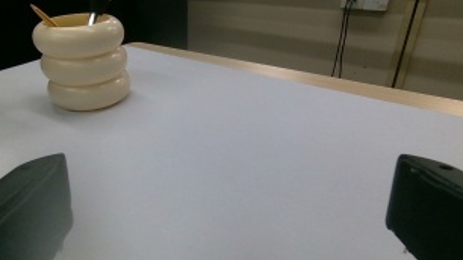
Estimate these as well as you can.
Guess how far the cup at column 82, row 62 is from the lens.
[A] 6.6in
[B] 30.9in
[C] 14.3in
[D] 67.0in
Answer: [C] 14.3in
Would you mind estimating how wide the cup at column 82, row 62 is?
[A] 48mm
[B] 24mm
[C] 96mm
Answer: [C] 96mm
